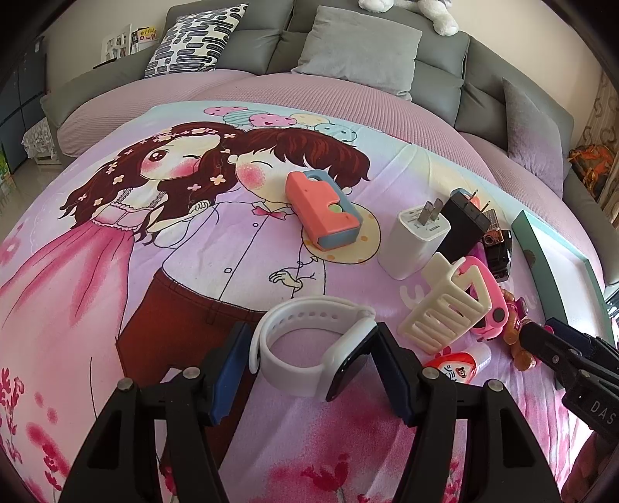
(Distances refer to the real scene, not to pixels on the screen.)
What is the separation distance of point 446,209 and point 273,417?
173mm

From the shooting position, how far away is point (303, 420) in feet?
0.313

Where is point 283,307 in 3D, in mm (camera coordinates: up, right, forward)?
(-20, -12, 114)

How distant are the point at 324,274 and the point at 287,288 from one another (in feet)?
0.085

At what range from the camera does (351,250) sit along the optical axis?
0.545ft

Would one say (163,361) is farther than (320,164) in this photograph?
No

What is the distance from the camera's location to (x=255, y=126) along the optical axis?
24.8 centimetres

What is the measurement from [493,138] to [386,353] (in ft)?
3.460

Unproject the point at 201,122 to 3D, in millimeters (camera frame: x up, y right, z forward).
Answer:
(182, -135, 239)

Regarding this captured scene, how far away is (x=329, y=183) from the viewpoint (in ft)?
0.592

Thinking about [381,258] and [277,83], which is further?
[277,83]

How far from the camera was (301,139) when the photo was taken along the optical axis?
0.242m

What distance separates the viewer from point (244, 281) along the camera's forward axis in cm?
13.5

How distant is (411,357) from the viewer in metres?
0.082

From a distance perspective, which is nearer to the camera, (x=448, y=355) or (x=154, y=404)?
(x=154, y=404)

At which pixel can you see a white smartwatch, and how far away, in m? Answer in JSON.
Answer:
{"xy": [294, 371], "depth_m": 0.084}

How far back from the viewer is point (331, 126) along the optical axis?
28.6cm

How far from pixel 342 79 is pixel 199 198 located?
714 millimetres
